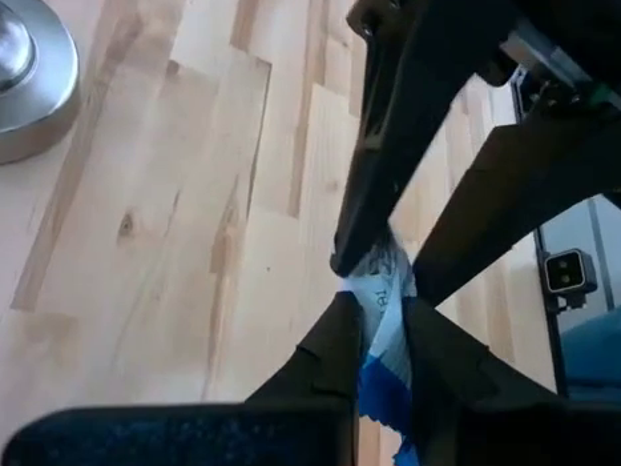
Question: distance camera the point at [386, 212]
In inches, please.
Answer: 4.4 in

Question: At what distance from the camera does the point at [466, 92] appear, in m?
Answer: 0.560 m

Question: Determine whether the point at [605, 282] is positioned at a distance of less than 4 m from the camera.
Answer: Yes

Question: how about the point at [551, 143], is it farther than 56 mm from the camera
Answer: Yes

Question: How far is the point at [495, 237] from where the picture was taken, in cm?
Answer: 11.5 cm

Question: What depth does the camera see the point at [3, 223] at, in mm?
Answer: 274 mm

